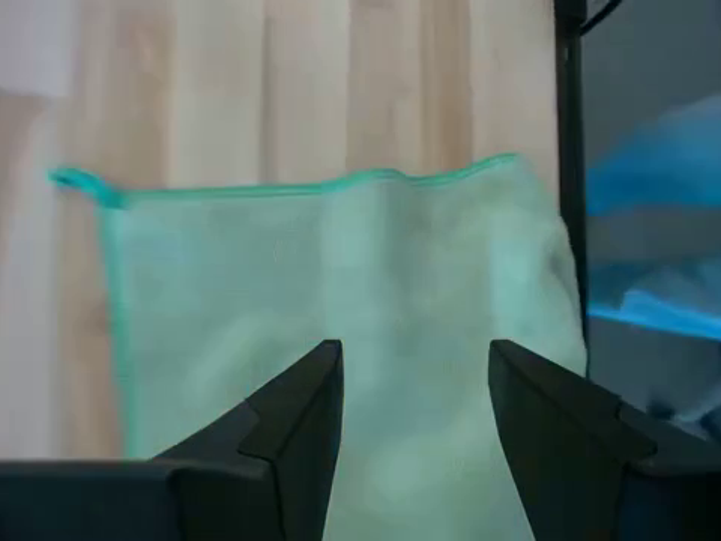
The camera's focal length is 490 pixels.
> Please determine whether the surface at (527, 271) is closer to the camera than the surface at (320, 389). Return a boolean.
False
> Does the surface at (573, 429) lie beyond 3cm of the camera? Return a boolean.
True
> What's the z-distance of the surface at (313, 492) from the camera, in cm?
7.7
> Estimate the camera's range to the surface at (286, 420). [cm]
6.9
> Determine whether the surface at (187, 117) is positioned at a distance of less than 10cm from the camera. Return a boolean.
False
